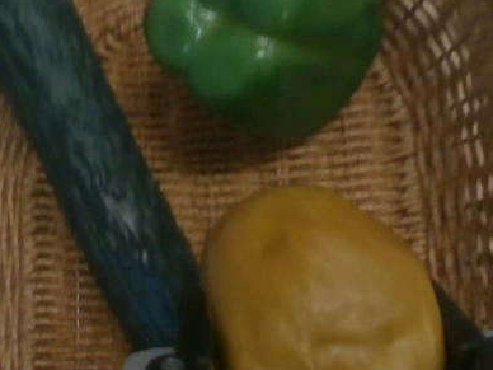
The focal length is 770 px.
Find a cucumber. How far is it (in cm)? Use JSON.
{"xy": [67, 135], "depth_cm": 26.3}
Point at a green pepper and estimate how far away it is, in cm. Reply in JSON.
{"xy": [266, 27], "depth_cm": 24.9}
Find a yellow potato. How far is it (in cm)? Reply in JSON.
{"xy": [323, 313], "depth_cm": 15.1}
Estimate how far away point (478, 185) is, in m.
0.27
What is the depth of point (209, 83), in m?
0.26
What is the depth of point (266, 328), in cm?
15.4
